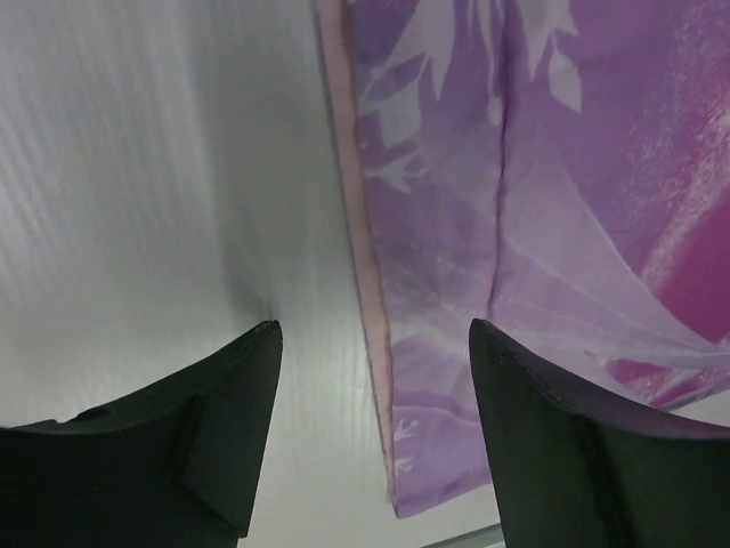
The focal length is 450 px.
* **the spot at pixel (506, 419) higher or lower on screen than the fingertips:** Lower
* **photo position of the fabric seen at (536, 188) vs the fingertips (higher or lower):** Higher
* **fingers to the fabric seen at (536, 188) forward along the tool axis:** 3.8 cm
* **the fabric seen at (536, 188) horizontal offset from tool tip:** Right 5.5 cm
